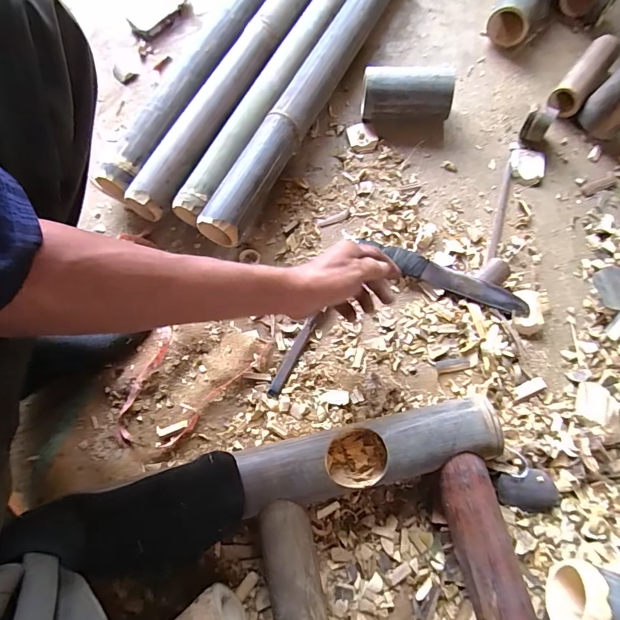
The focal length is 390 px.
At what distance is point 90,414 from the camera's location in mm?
535

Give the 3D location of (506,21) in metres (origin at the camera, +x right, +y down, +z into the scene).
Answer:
(0.345, -0.504, 0.673)

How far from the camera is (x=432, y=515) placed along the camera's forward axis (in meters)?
0.48

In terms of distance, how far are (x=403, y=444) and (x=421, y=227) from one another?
0.32 metres

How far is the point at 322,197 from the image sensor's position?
2.069 ft

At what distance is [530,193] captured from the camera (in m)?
0.62

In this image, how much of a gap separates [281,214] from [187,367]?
273mm

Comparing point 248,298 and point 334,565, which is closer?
point 248,298

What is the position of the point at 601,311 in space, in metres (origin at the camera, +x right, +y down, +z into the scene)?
(0.415, 0.003, 0.551)

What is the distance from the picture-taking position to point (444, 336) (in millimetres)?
557

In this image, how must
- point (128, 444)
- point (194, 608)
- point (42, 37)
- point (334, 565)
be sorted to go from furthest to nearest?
point (128, 444) → point (334, 565) → point (194, 608) → point (42, 37)

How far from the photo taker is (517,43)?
69.2cm

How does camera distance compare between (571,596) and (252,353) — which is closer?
(571,596)

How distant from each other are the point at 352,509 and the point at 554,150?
63.5 cm

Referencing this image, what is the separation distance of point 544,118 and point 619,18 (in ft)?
1.08

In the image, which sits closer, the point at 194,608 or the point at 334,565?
the point at 194,608

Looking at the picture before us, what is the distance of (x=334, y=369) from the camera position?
550 millimetres

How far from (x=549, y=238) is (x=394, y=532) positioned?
1.552 ft

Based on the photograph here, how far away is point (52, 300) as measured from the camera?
0.30m

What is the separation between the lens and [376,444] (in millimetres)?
498

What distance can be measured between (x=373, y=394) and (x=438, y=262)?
0.746 ft

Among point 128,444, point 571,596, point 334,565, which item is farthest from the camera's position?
point 128,444

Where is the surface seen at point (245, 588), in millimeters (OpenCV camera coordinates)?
(-76, 330, 475)
